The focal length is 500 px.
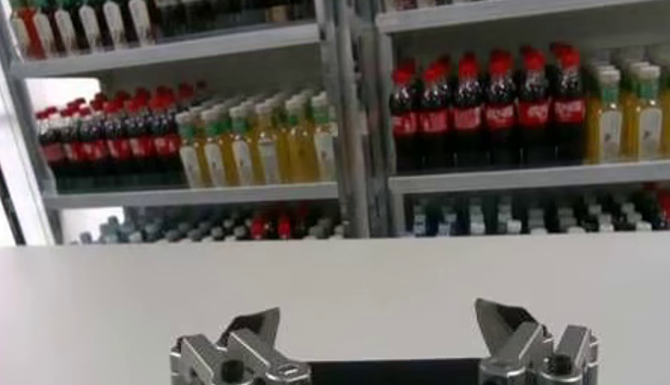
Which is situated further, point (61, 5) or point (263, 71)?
point (263, 71)

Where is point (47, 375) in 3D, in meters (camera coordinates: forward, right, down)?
(0.468, -0.262, 0.167)

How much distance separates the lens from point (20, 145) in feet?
7.418

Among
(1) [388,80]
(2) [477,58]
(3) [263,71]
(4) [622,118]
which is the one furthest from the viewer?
(3) [263,71]

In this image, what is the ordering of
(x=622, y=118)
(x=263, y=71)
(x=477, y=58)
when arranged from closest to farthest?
(x=622, y=118)
(x=477, y=58)
(x=263, y=71)

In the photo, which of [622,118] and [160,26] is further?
[160,26]

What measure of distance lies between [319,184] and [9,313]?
70.3 centimetres

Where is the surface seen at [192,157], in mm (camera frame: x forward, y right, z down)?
(1294, -358, -87)

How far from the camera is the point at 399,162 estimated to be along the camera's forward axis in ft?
3.783

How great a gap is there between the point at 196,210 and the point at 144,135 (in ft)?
1.085

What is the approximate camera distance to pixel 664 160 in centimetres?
98.3

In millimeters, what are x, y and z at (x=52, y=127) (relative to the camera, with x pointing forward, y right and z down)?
(1389, -754, -172)

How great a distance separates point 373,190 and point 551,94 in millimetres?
434

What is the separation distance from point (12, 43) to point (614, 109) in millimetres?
2245

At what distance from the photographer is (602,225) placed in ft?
3.550

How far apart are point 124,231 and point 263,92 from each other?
58.6 cm

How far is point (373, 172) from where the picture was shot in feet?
3.800

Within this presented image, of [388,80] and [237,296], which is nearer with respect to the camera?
[237,296]

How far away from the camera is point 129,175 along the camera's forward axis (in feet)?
4.529

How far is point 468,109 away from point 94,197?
1.001 m

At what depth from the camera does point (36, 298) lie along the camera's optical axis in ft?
2.060

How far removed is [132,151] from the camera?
1337mm

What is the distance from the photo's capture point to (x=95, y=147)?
1.363 meters
